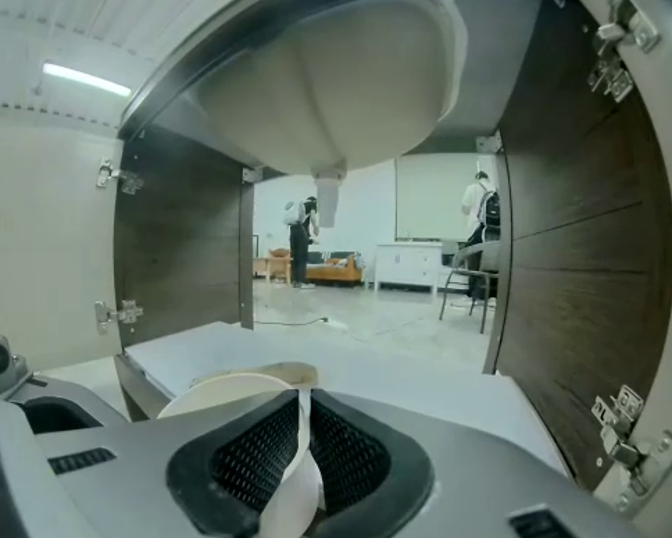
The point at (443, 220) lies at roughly 3.66 m from the camera.
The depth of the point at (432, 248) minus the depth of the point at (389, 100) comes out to 2.90 m.
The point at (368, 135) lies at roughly 0.33 m from the camera.
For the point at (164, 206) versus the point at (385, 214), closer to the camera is the point at (164, 206).
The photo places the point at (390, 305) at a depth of 2.25 m.
